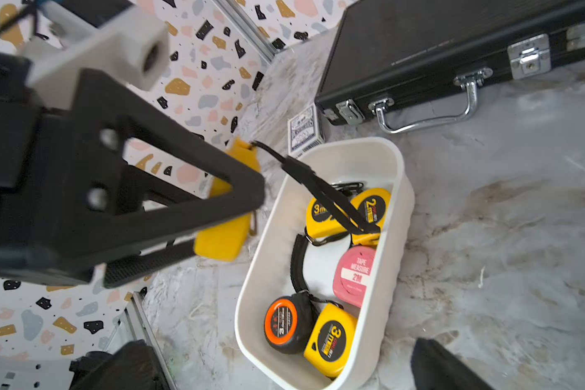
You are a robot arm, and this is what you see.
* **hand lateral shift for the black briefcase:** right by 20 centimeters
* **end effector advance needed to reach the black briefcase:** 26 centimeters
